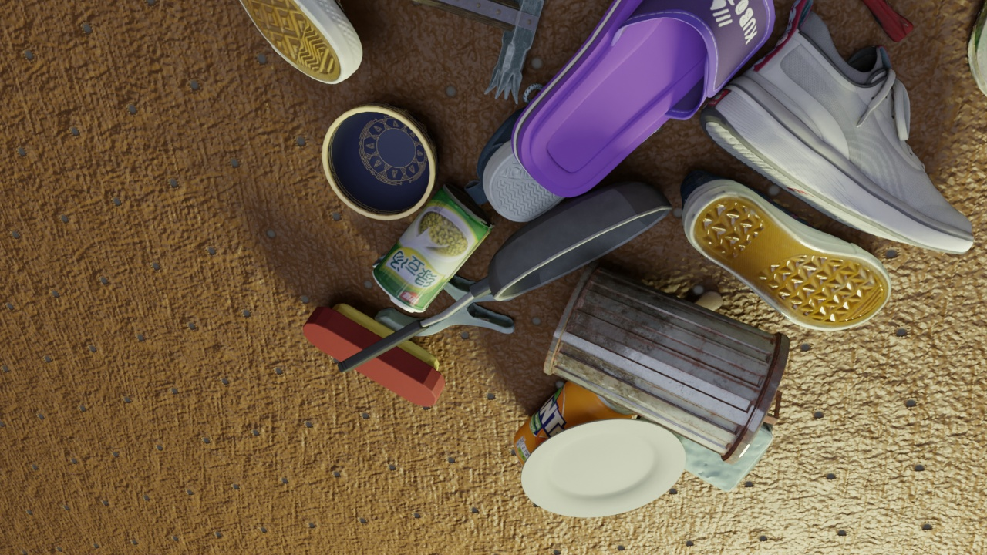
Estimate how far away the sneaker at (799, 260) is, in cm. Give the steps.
Edge pixels: (680, 188), (888, 300)
Actual size across the line of sight ≈ 21.7 cm
Size in the image = √((888 - 680)² + (300 - 188)²) = 236 px
Focal length ≈ 710 px
Distance = focal length · actual size / size in the image = 710 · 21.7 / 236 = 65.3 cm
